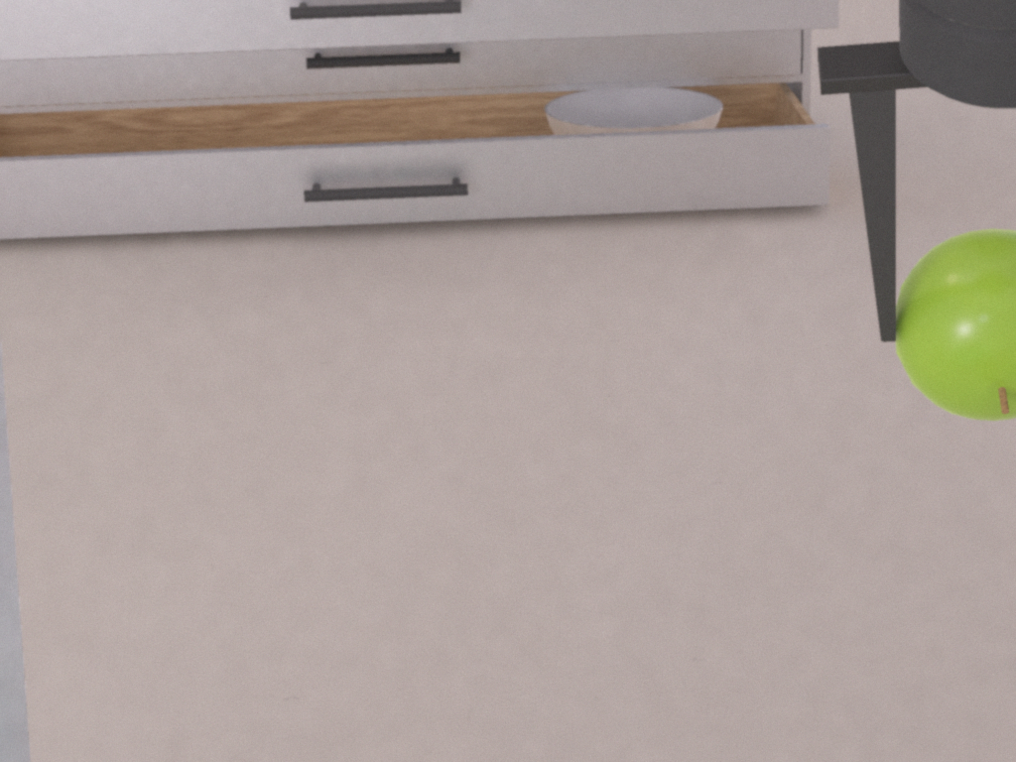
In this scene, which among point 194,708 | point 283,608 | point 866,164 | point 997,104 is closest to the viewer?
point 997,104

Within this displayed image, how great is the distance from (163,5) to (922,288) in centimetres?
129.8

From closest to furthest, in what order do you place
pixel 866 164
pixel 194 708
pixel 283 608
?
1. pixel 866 164
2. pixel 194 708
3. pixel 283 608

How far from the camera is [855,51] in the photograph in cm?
67.5

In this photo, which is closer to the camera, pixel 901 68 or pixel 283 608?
pixel 901 68

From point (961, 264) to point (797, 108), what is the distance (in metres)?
1.434

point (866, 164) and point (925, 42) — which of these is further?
point (866, 164)

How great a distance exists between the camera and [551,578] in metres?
1.334

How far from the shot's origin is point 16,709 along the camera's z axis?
1.870ft

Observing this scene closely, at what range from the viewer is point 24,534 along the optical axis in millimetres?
1421

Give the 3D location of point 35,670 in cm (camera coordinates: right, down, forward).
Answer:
(-26.8, 16.4, 124.4)

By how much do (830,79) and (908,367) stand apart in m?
0.128

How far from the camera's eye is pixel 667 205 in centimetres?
203.7

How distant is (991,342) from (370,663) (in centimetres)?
59.2

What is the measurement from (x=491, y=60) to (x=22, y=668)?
5.339 ft

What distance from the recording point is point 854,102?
0.674 meters

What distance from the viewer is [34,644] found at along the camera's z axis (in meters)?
1.274

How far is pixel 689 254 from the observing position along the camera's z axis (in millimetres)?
1944

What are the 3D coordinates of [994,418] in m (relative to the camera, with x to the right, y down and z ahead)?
(0.167, 0.013, 0.751)

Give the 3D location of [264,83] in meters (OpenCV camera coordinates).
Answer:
(-0.239, -0.291, 2.149)

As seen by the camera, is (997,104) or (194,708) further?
(194,708)

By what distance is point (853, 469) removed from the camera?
1478mm

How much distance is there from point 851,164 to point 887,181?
5.052 ft
